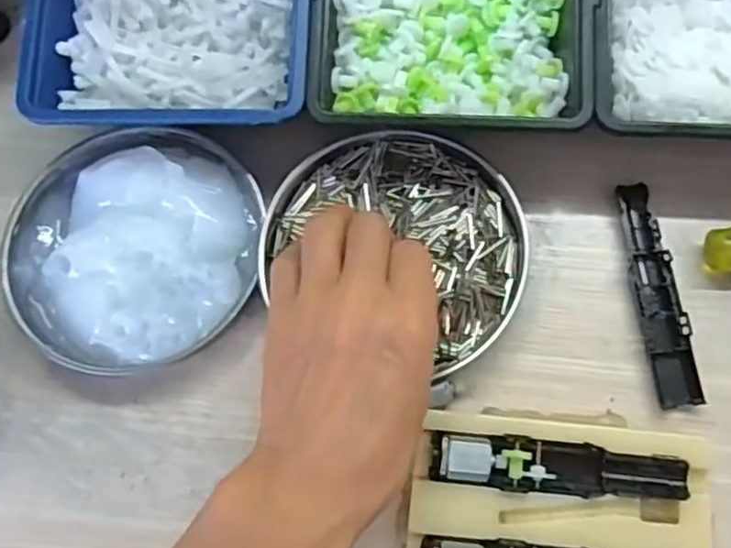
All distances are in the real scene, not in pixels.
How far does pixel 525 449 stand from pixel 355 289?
11.5 centimetres

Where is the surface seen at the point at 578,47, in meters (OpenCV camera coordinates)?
(0.110, -0.117, 0.337)

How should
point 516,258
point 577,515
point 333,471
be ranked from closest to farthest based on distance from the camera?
point 333,471 < point 577,515 < point 516,258

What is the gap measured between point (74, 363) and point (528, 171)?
0.829ft

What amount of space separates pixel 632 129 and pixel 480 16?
0.351ft

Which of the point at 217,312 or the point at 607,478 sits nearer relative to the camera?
the point at 607,478

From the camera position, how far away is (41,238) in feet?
1.280

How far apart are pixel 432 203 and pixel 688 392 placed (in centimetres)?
16.4

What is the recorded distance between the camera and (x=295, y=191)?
1.230 feet

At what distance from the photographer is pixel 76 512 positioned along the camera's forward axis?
36.3 cm

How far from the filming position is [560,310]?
0.362 m

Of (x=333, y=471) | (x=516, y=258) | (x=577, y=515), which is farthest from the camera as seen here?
(x=516, y=258)

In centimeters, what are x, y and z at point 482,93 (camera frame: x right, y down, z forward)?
(6.5, -9.8, 36.1)

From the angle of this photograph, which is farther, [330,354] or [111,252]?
[111,252]

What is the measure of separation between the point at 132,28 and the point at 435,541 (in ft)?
1.015

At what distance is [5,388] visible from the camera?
1.253 ft

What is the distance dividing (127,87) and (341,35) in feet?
0.385

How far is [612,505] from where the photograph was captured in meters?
0.318

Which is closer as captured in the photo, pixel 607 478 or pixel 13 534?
pixel 607 478

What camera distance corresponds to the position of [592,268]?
1.197 ft

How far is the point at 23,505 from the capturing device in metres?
0.367

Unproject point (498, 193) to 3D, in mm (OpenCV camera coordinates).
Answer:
(74, -44, 365)

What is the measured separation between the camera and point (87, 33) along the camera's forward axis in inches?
14.80
